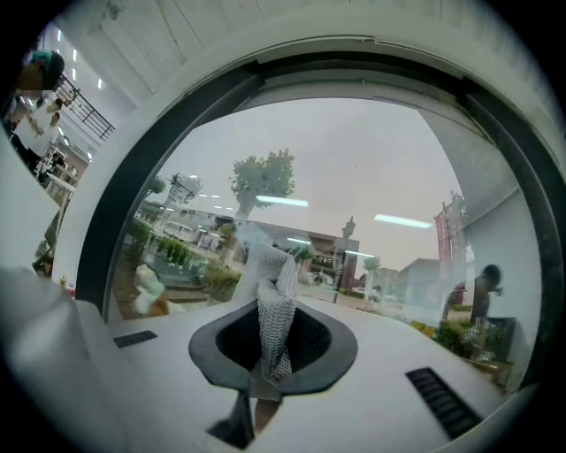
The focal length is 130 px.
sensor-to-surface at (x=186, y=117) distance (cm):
41.1
